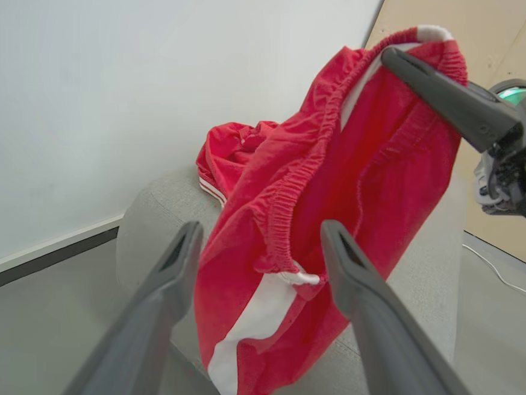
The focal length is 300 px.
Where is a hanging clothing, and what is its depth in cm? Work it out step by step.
Pixel: (327, 175)
Edge pixels: (197, 326), (443, 29)
Apparent size = √((443 - 197)² + (326 - 29)²) = 386 px
Physical size ≈ 29.3 cm
Distance = focal length · physical size / apparent size = 300 · 29.3 / 386 = 22.8 cm
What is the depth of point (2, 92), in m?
0.46
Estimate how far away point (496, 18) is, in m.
1.18
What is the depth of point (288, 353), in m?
0.29
